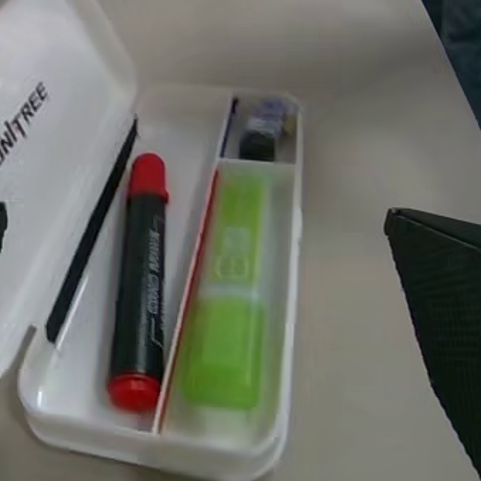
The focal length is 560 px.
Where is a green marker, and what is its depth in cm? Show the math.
Position in the image: (224, 328)
Opposite edges: (199, 286), (263, 292)
Span in pixels = √((263 - 199)² + (292 - 286)²) = 64 px
Actual span ≈ 2.4 cm
Distance from the camera = focal length × actual span / span in pixels = 560 × 2.4 / 64 = 21.0 cm
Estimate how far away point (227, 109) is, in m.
0.309
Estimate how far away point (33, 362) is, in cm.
19.6
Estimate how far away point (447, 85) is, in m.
0.325
